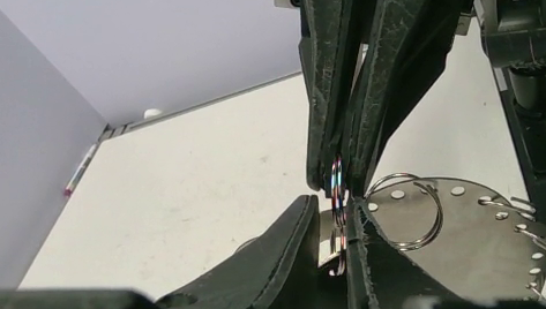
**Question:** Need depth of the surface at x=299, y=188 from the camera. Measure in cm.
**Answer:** The camera is 62.0 cm from the surface at x=299, y=188.

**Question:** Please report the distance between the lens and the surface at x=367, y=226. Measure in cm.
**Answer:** Its depth is about 11.4 cm.

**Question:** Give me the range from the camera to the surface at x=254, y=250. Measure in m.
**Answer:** About 0.101 m from the camera.

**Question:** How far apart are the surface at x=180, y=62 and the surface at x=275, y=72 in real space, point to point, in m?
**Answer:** Best guess: 0.171 m.

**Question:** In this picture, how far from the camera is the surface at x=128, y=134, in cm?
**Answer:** Its depth is about 95.7 cm.

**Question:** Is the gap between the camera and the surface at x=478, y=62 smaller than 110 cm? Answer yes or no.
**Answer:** Yes.

